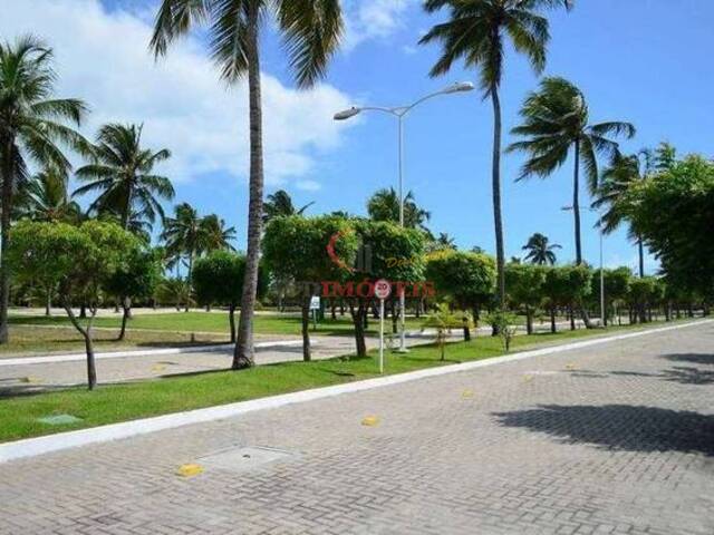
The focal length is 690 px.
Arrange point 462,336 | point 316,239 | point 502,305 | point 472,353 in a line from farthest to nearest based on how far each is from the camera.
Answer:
1. point 462,336
2. point 502,305
3. point 472,353
4. point 316,239

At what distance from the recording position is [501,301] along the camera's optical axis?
96.6 ft

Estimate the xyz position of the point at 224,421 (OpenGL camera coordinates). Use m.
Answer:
(-2.07, -2.42, -10.88)

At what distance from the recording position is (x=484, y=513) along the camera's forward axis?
595 cm

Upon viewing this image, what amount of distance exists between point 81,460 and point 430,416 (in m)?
5.44

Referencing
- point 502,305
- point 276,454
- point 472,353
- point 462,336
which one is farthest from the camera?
point 462,336

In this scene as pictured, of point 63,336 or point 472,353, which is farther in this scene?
point 63,336

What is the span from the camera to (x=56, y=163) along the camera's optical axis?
27.4m

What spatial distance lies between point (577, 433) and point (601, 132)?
1544 inches

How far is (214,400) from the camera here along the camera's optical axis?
1239 centimetres

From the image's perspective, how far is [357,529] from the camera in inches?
217

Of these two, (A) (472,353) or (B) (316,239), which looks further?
(A) (472,353)

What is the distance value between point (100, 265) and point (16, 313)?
165ft

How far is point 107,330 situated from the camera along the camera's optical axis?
1454 inches

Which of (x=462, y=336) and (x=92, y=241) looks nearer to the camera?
(x=92, y=241)

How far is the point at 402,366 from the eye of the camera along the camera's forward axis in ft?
63.8

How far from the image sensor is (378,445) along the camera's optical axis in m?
8.95

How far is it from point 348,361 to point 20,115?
16167 millimetres

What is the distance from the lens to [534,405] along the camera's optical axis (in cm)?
1262

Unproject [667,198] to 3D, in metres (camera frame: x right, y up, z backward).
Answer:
(4.32, 0.95, -9.66)

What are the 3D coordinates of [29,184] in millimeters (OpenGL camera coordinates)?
(-13344, 3387, -28297)

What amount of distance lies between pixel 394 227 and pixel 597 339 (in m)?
18.2

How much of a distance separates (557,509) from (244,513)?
8.87 feet
